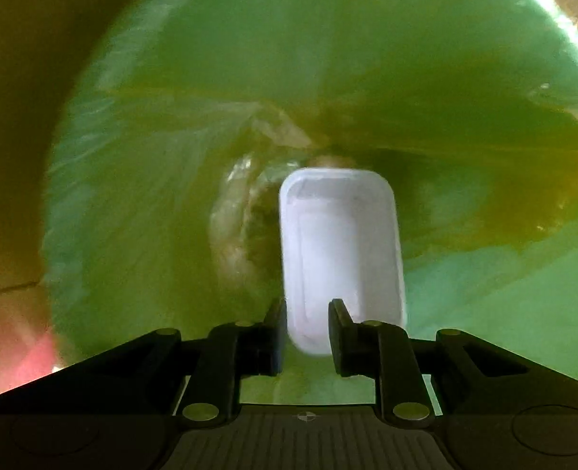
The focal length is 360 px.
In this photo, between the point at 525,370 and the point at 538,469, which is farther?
the point at 525,370

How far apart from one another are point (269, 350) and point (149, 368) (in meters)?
0.035

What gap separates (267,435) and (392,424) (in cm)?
2.3

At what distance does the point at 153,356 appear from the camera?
82mm

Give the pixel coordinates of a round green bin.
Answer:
[209,49]

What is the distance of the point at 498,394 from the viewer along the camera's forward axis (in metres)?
0.059

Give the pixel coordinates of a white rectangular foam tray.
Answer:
[337,241]

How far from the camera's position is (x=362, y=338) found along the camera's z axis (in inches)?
4.04

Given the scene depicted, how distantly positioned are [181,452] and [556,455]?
0.208ft

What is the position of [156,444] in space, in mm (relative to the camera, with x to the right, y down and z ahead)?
(-23, 36, 51)

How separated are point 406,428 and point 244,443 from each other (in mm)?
30

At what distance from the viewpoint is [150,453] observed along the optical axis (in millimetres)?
49

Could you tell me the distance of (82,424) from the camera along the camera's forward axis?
52mm

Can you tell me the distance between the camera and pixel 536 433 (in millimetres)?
45

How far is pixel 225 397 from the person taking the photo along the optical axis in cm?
6.7

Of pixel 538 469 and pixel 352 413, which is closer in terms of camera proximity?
pixel 538 469

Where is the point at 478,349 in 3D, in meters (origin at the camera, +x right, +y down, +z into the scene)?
(0.050, 0.031, 0.081)

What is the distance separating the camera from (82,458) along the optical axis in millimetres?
44
